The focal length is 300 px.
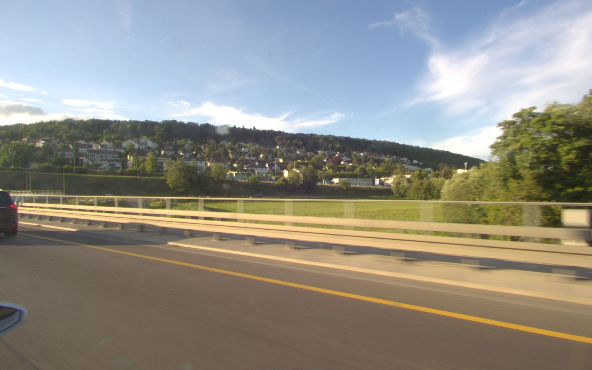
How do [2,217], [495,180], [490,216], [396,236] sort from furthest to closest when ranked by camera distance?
[490,216], [495,180], [2,217], [396,236]

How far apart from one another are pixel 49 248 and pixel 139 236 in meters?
2.37

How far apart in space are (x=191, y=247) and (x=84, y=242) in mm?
3623

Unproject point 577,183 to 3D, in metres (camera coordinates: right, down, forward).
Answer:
(30.86, -0.77, 33.25)

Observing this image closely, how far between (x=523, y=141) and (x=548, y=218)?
971cm

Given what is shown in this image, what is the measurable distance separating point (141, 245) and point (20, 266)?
9.25 ft

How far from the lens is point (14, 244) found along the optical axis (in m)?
8.89

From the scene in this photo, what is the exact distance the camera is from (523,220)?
102 feet

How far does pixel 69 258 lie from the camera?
22.9ft

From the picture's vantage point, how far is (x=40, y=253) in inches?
297

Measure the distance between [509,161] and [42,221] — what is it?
41.8 meters

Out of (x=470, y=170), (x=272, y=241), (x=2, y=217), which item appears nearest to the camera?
(x=272, y=241)

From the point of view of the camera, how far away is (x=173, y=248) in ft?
27.6

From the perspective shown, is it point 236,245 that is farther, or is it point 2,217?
point 2,217

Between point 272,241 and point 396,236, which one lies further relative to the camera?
point 272,241

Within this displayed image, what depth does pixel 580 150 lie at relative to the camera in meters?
34.3

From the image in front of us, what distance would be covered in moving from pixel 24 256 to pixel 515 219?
123ft

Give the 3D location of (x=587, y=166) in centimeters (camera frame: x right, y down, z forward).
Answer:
(3388, -277, 3522)

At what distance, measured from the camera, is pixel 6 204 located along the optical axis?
9.39m

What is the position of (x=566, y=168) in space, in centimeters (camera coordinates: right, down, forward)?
(3222, -259, 3605)

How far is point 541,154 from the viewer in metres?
40.2

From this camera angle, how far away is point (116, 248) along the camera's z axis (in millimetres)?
8316

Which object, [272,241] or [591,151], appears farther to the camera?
[591,151]
